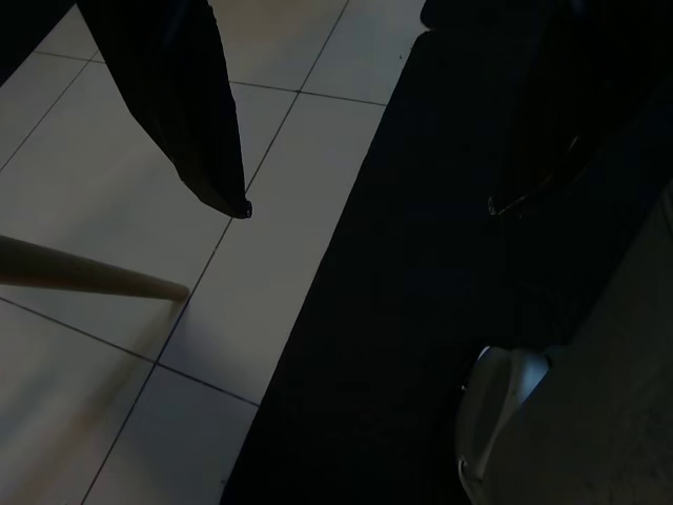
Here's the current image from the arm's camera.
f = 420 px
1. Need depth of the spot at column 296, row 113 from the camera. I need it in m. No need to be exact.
0.74 metres.
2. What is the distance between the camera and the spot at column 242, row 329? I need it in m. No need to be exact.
0.58 metres.
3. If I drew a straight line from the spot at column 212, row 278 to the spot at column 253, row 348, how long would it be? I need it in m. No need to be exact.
0.13 metres.
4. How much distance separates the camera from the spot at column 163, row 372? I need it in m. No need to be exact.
0.58 metres.
